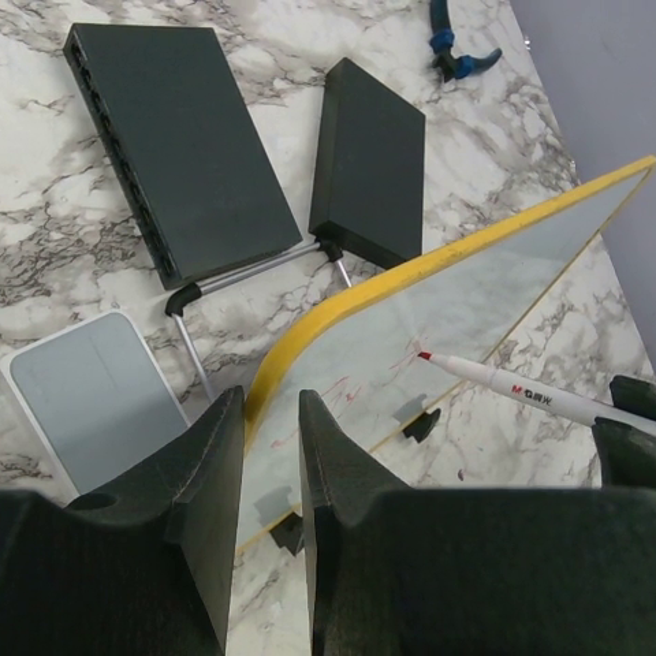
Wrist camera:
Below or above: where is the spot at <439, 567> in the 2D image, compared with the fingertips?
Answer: Below
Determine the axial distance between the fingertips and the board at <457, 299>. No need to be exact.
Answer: Approximately 66 mm
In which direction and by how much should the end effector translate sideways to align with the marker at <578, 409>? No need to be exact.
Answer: 109 mm right
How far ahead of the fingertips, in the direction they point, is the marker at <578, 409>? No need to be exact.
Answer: Approximately 21 mm
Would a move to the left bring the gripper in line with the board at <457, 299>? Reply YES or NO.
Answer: NO
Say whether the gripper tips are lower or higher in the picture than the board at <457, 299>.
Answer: Lower
